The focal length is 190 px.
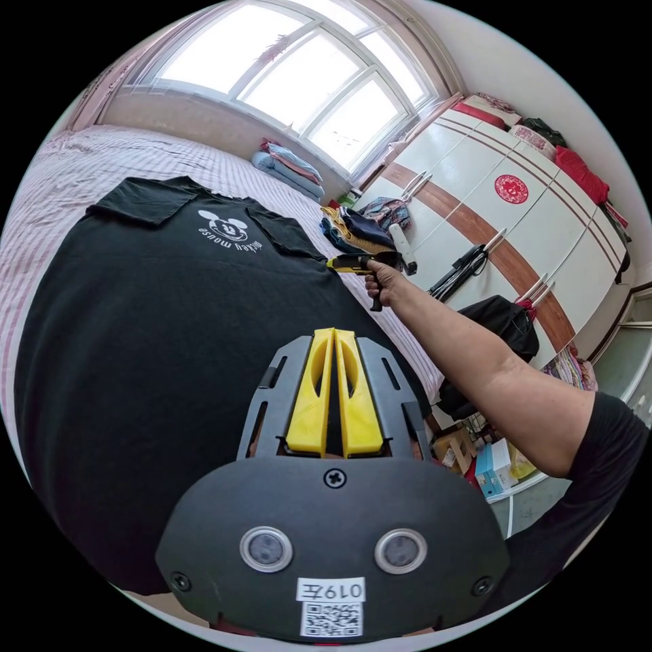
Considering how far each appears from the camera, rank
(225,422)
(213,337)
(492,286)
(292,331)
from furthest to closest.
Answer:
(492,286), (292,331), (213,337), (225,422)

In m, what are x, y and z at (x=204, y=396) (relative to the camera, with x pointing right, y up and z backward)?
(-0.098, -0.053, -0.126)

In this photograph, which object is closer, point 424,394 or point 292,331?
point 292,331

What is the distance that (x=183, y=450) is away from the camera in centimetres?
9.2

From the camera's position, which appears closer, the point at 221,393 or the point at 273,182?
the point at 221,393

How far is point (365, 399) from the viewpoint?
7.6 cm

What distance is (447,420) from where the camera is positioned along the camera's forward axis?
121.2 cm

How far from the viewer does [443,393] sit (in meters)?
1.083

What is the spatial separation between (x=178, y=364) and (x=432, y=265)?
5.064ft

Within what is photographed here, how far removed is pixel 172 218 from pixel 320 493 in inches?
14.78

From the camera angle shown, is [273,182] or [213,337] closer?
[213,337]

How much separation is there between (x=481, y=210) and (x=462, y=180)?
1.080 feet

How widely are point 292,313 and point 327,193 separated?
201.6 cm

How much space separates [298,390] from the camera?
81 millimetres

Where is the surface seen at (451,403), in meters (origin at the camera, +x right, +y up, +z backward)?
(0.801, -0.481, -1.039)

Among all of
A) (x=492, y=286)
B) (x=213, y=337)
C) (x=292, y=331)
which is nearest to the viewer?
(x=213, y=337)

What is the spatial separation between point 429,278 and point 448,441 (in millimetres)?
1204

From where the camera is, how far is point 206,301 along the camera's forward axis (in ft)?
0.593

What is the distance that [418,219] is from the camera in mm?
1309

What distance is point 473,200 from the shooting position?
3.282 feet

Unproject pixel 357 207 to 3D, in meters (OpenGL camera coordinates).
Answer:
(0.296, 1.233, -1.699)

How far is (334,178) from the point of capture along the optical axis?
160.0cm

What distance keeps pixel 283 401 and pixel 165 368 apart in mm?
119
